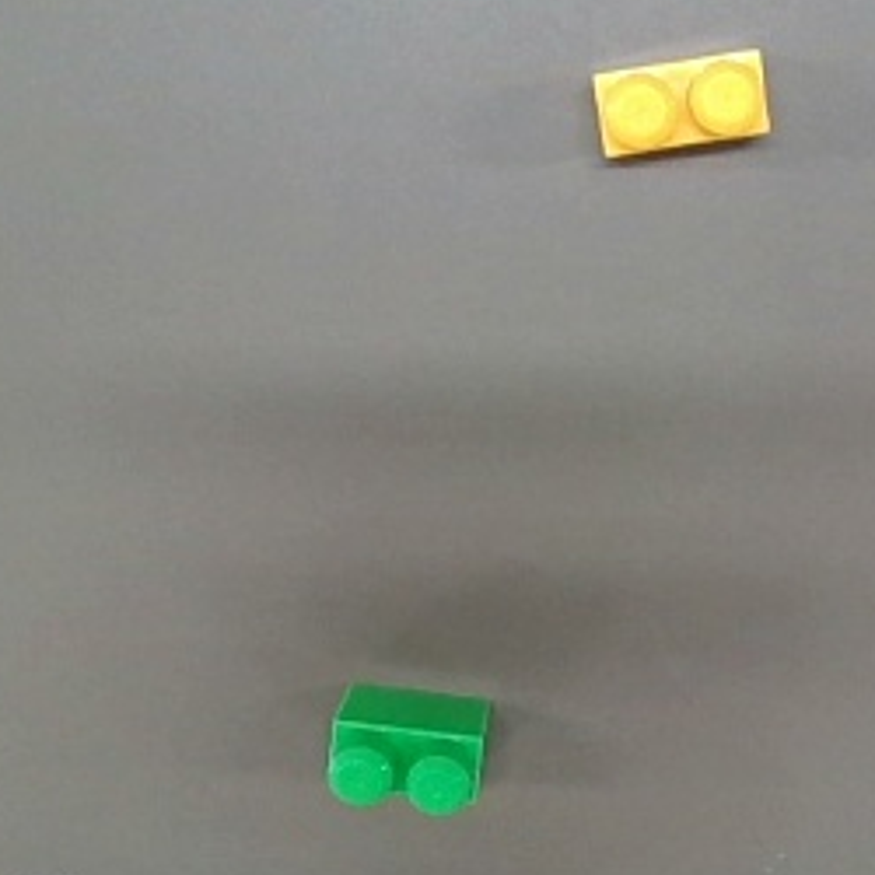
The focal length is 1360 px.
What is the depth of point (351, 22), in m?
0.515
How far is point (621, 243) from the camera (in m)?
0.533
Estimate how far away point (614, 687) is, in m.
0.574
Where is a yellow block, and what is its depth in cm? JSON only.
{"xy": [684, 103], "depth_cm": 51.1}
